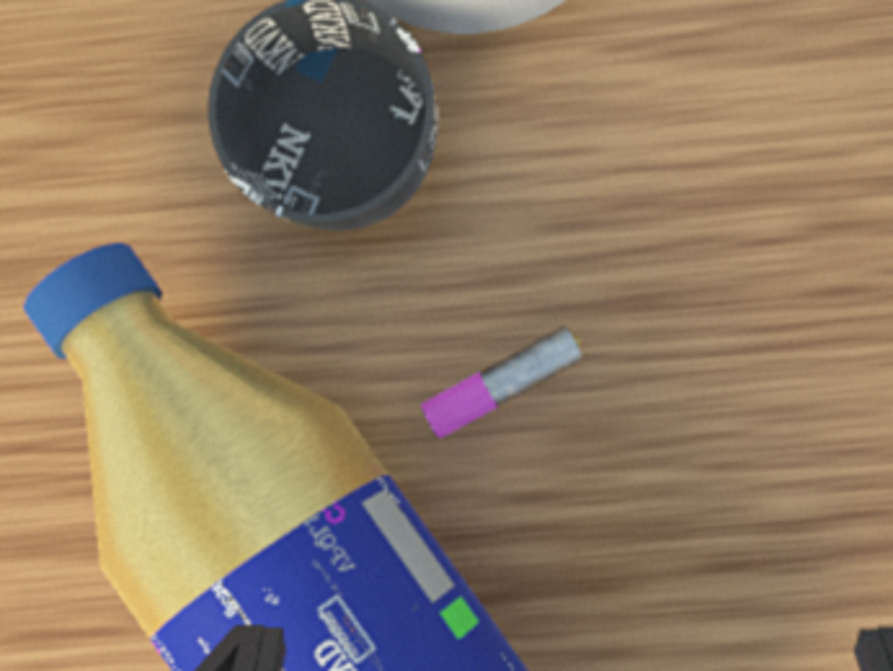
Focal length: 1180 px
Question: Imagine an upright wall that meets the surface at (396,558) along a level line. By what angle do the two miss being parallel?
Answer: 35 degrees

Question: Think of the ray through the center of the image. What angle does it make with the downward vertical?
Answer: 9 degrees

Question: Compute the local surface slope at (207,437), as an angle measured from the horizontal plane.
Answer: 34 degrees

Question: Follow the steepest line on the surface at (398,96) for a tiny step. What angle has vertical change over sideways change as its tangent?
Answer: 1 degree

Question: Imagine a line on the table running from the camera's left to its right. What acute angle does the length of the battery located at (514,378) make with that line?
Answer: 28 degrees

